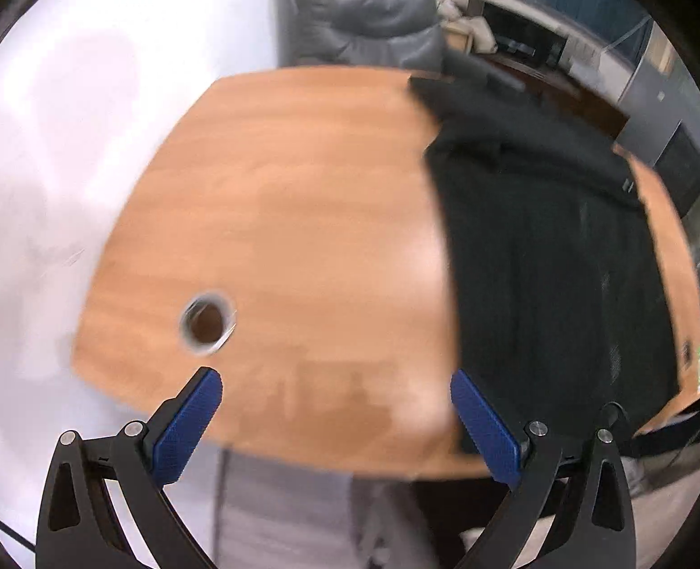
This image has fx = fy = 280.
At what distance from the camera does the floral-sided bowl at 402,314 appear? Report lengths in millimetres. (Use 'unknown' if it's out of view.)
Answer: unknown
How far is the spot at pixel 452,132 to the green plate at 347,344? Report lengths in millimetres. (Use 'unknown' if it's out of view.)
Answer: unknown
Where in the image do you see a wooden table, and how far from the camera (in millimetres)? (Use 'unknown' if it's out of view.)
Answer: 283,209, 315 mm
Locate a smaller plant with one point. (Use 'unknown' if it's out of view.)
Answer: unknown
